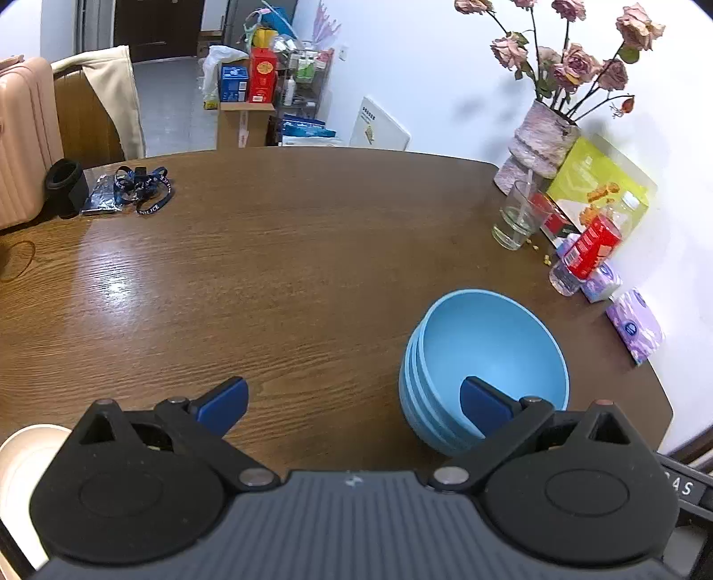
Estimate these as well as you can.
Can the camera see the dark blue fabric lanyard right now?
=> Yes
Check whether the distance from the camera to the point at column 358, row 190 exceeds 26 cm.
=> Yes
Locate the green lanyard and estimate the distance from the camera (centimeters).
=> I can't find the green lanyard in this picture.
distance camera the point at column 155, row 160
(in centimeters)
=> About 46.4 cm from the camera.
